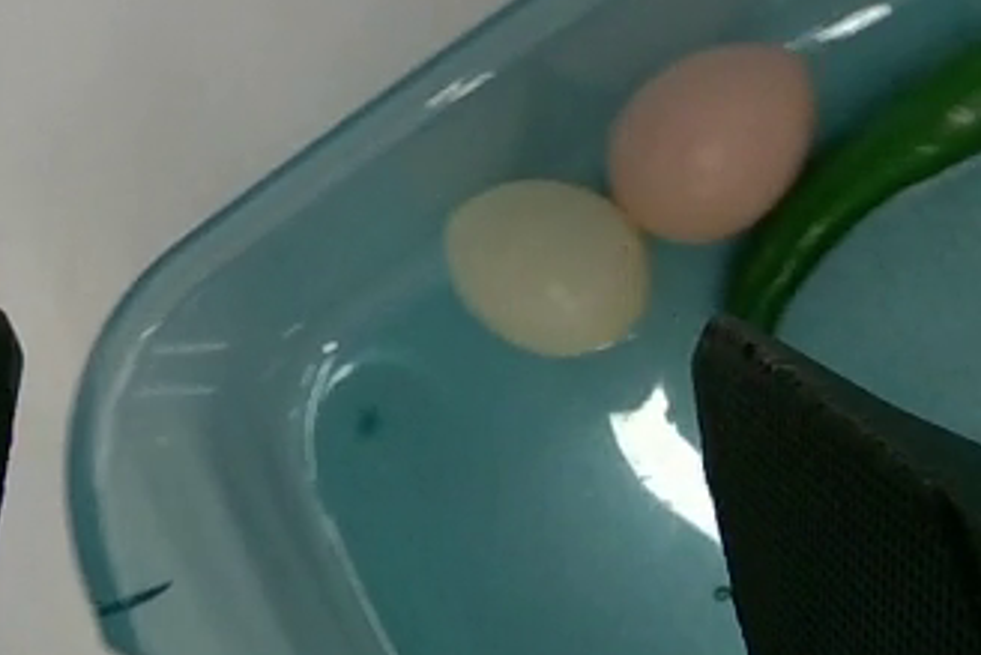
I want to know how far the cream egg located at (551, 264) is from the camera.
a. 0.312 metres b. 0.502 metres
a. 0.312 metres
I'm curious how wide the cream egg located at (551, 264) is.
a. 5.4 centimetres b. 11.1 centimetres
a. 5.4 centimetres
